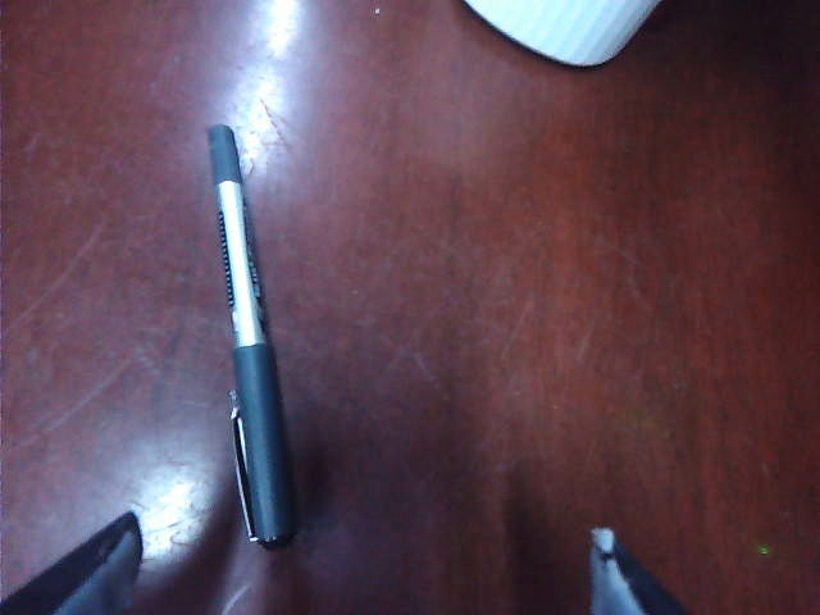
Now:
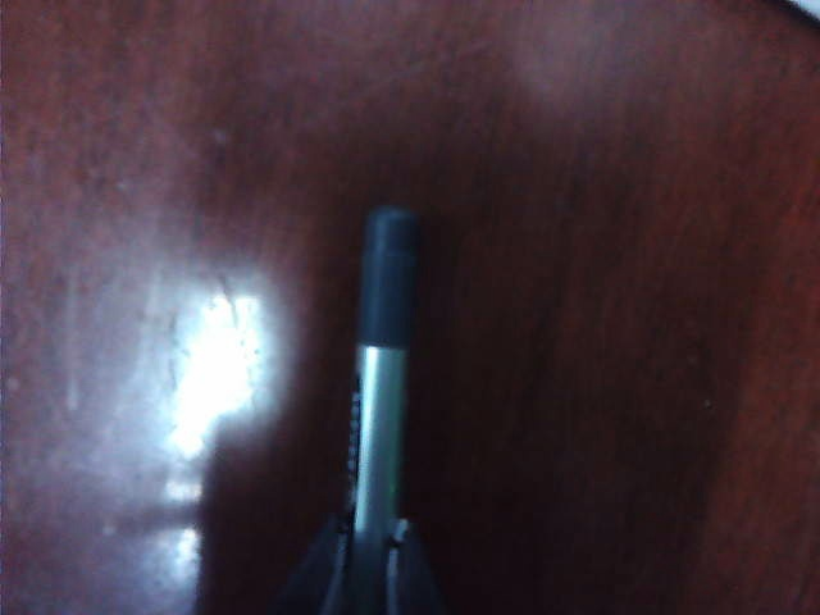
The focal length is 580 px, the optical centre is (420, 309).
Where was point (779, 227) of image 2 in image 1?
[563, 153]
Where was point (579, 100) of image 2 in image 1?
[466, 108]
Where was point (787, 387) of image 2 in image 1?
[586, 218]
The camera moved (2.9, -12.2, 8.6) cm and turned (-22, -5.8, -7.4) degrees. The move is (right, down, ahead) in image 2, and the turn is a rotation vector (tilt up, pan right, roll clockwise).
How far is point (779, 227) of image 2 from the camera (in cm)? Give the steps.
In image 1: (563, 153)
Lens distortion: small
Corrected for the turn = (563, 153) rotated by (22, 5.8, 7.4) degrees = (705, -109)
Shift in y = -109 - 227 = -336 px
Pixels from centre = -109 - 309 = -418 px
Depth = (focal length * move down - pixels from centre * move ahead) / shift = (580 * (-12.2) - (-418) * 8.6) / (-336) = (-7076 - (-3594.8)) / (-336) = -3481.2 / (-336) = 10.4 cm
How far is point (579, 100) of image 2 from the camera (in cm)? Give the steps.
In image 1: (466, 108)
Lens distortion: small
Corrected for the turn = (466, 108) rotated by (22, 5.8, 7.4) degrees = (596, -189)
Shift in y = -189 - 100 = -289 px
Pixels from centre = -189 - 309 = -498 px
Depth = (focal length * move down - pixels from centre * move ahead) / shift = (580 * (-12.2) - (-498) * 8.6) / (-289) = (-7076 - (-4282.8)) / (-289) = -2793.2 / (-289) = 9.7 cm
